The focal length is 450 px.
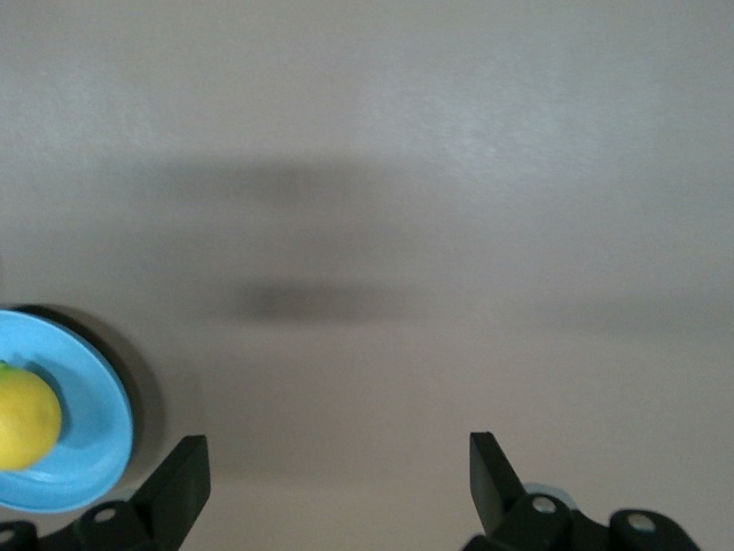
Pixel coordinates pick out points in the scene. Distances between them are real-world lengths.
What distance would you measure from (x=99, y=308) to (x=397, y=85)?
310 millimetres

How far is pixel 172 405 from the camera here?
40.4 centimetres

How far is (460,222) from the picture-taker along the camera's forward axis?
342 mm

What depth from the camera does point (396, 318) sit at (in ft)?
1.20

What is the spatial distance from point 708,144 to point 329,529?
458 millimetres

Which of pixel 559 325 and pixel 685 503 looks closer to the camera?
pixel 559 325

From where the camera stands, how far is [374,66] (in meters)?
0.32

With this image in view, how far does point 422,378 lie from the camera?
1.245ft

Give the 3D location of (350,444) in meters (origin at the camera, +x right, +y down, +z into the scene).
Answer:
(-0.018, 0.152, 0.402)

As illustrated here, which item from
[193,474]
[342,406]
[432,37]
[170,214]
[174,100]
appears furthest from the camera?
[342,406]

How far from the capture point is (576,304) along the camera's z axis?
35.3cm

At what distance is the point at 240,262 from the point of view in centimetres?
36.2

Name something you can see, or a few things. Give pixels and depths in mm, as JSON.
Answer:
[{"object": "lemon", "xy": [23, 414], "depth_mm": 357}, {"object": "blue plate", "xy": [98, 402], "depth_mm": 399}]

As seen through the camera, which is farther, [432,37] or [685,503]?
[685,503]

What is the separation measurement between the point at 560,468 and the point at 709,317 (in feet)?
0.58

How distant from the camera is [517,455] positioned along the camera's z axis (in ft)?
1.29

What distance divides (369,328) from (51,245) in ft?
0.91

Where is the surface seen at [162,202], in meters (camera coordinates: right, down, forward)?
(-0.166, -0.060, 0.353)
